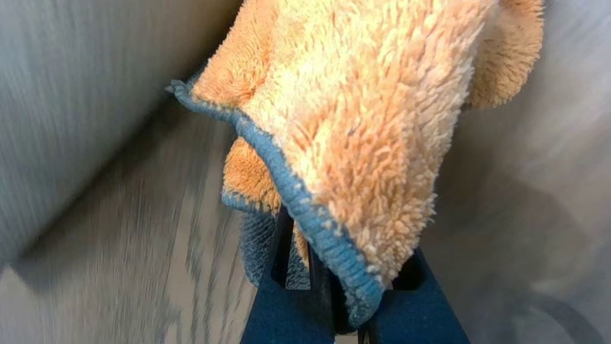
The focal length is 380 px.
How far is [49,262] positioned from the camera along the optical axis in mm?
301

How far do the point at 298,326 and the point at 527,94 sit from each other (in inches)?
4.06

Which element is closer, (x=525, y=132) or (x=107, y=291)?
(x=525, y=132)

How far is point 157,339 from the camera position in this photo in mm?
259

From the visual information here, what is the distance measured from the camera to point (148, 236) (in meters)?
0.229

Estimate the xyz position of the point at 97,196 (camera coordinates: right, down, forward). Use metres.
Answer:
(-0.135, 0.016, 0.244)

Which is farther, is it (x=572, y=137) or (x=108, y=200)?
(x=108, y=200)

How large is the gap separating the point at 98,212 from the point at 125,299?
0.066 metres

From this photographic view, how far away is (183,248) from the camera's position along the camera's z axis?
220 mm

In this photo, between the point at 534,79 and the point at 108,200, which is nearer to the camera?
the point at 534,79

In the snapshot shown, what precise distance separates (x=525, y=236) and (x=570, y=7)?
76 mm

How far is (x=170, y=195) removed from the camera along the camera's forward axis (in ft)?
0.694

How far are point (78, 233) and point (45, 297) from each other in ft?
0.345

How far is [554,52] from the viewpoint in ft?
0.383

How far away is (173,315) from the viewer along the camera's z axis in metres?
0.246

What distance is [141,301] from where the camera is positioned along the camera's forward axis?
0.254 metres

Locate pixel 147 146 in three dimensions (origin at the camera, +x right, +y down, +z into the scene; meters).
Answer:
(-0.088, -0.014, 0.209)
